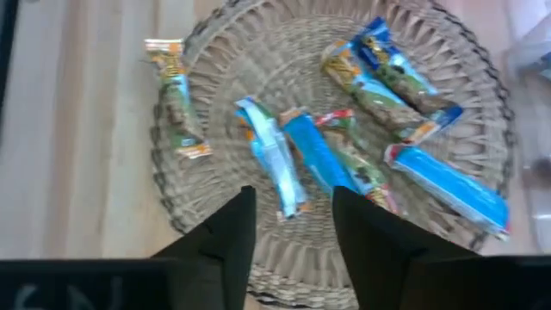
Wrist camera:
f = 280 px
A scan reads the image's pixels row by row starting from the bottom. Which does it reach first, the wrapper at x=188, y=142 or the Chewy bar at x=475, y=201?

the Chewy bar

If the camera had to face the wrapper squarely, which way would it rotate, right or left?

left

After rotating the photo 90 degrees clockwise, is the wrapper lower or higher than the Chewy bar?

higher

If the left side of the image is trimmed away right up to the gripper, is the Chewy bar removed?

no

Treating the picture as a map oriented with south at the top, which is further south: the wrapper or the Chewy bar?

the wrapper

